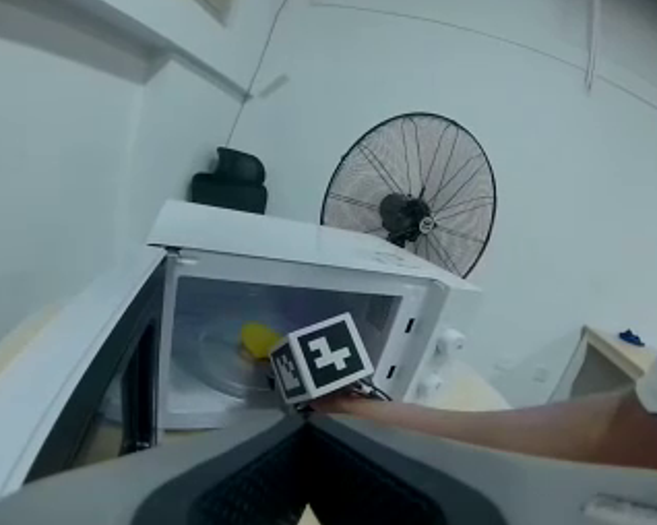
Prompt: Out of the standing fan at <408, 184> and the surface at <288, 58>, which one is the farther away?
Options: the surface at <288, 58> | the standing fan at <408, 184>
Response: the surface at <288, 58>

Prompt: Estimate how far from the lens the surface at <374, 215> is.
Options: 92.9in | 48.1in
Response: 48.1in

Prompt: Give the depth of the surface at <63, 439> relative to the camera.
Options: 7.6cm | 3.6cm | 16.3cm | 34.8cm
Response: 7.6cm

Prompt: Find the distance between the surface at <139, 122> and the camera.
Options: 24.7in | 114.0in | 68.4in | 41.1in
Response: 41.1in

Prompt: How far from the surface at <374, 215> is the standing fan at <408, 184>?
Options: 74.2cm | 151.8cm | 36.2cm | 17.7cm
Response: 17.7cm

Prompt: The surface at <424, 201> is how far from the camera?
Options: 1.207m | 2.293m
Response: 1.207m

